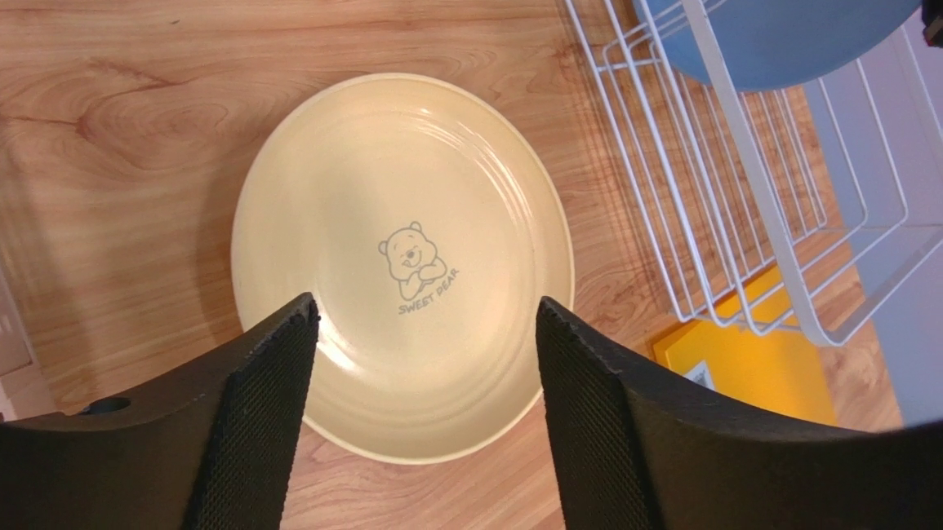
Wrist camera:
1. A crop window starts centred on the image; to move it farther from the rack at column 767, row 188, should it slide left or right?
left
2. Turning the photo upside down by spinning it 180 degrees, on which side would the rack at column 767, row 188 appear, left or right?
left
